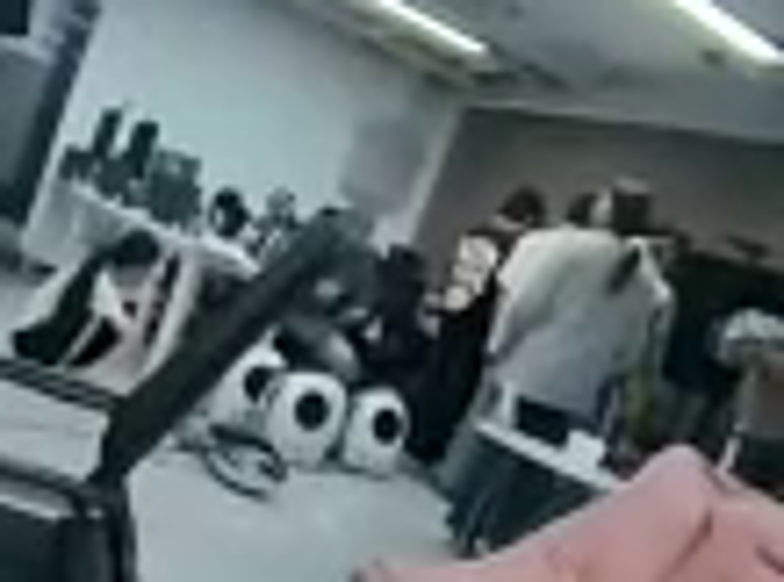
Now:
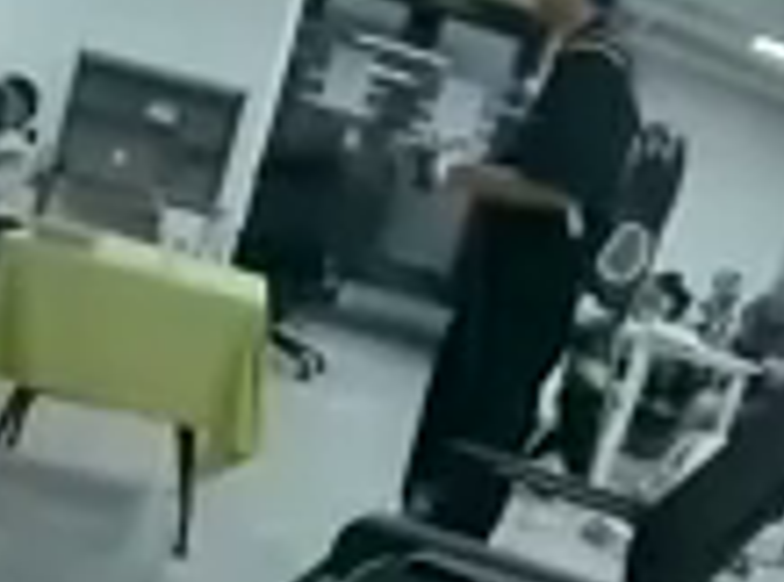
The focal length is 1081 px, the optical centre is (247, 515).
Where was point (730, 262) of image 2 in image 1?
[285, 182]
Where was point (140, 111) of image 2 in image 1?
out of view
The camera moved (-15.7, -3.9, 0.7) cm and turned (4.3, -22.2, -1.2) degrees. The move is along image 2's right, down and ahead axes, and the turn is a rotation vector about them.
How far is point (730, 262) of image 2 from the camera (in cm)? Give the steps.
Match in image 1: (285, 182)
Lens distortion: too large to triangulate
Estimated depth ≈ 529.2 cm
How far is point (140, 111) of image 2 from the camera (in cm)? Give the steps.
Match in image 1: out of view, so can't triangulate
Estimated depth ≈ 513.6 cm
